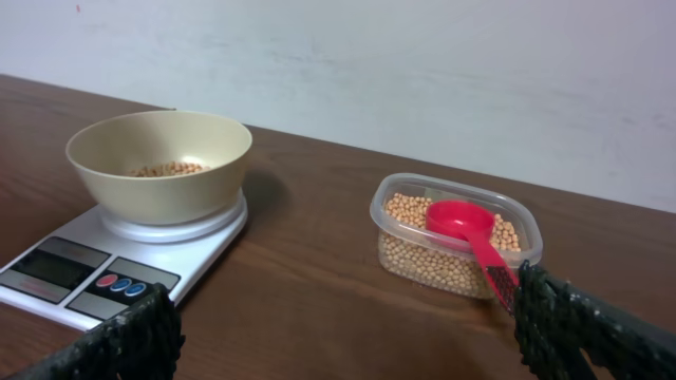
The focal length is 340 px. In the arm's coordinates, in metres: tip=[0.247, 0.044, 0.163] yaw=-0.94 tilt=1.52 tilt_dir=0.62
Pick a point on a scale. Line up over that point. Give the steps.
Scale: pixel (90, 268)
Spot straight below the gripper: below the picture
Error right in the picture ~ -0.194 m
Error up in the picture ~ 0.158 m
Picture right, in the arm's axes = (cos(yaw), sin(yaw)) = (cos(-0.94), sin(-0.94)) = (0.590, -0.808)
Picture up, in the arm's axes = (-sin(yaw), cos(yaw)) = (0.808, 0.590)
Move = error right * picture right + error up * picture up = -0.194 * (0.590, -0.808) + 0.158 * (0.808, 0.590) = (0.013, 0.250) m
Goal = tip + move = (0.247, 0.044) + (0.013, 0.250) = (0.260, 0.294) m
Length of the move = sqrt(0.013**2 + 0.250**2) = 0.250 m
Lined up before moving (within 0.02 m)? 0.250 >= 0.02, so no
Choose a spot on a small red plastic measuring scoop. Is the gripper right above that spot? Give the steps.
Small red plastic measuring scoop: pixel (458, 220)
Spot straight below the gripper: below the picture
Error right in the picture ~ 0.138 m
Error up in the picture ~ 0.224 m
Picture right, in the arm's axes = (cos(yaw), sin(yaw)) = (cos(-0.94), sin(-0.94)) = (0.590, -0.808)
Picture up, in the arm's axes = (-sin(yaw), cos(yaw)) = (0.808, 0.590)
Move = error right * picture right + error up * picture up = 0.138 * (0.590, -0.808) + 0.224 * (0.808, 0.590) = (0.262, 0.021) m
Goal = tip + move = (0.247, 0.044) + (0.262, 0.021) = (0.509, 0.065) m
Length of the move = sqrt(0.262**2 + 0.021**2) = 0.263 m
Lined up (within 0.02 m)? 0.263 >= 0.02, so no
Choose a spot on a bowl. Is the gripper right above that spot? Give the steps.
Bowl: pixel (132, 141)
Spot straight below the gripper: below the picture
Error right in the picture ~ -0.221 m
Error up in the picture ~ 0.295 m
Picture right, in the arm's axes = (cos(yaw), sin(yaw)) = (cos(-0.94), sin(-0.94)) = (0.590, -0.808)
Picture up, in the arm's axes = (-sin(yaw), cos(yaw)) = (0.808, 0.590)
Move = error right * picture right + error up * picture up = -0.221 * (0.590, -0.808) + 0.295 * (0.808, 0.590) = (0.108, 0.353) m
Goal = tip + move = (0.247, 0.044) + (0.108, 0.353) = (0.355, 0.397) m
Length of the move = sqrt(0.108**2 + 0.353**2) = 0.369 m
Lined up (within 0.02 m)? 0.369 >= 0.02, so no
